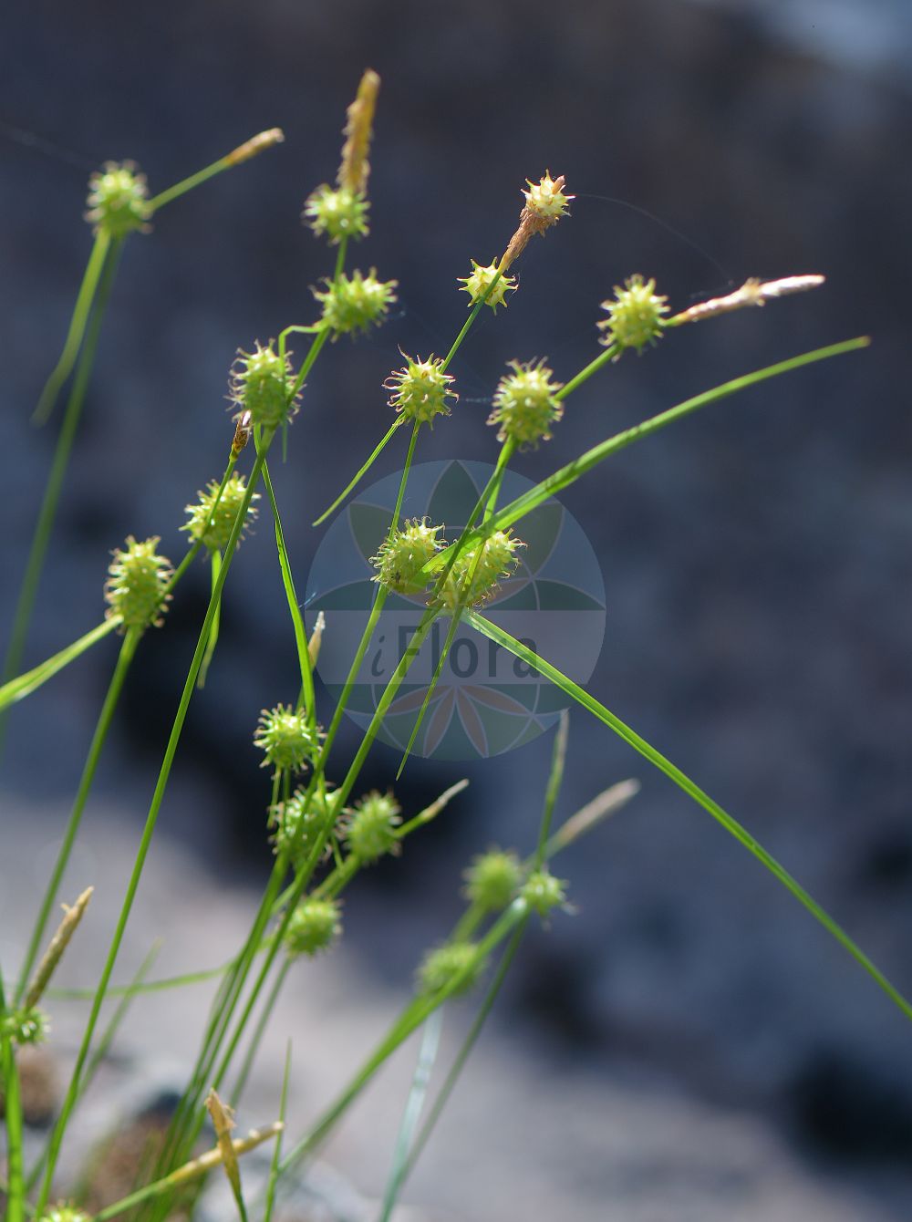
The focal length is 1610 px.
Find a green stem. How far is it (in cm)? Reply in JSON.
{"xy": [146, 838], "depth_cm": 12.1}
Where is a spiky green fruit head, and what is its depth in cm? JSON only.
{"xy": [139, 585], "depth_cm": 12.5}
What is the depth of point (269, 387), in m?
0.113
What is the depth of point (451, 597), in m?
0.113
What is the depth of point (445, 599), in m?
0.113
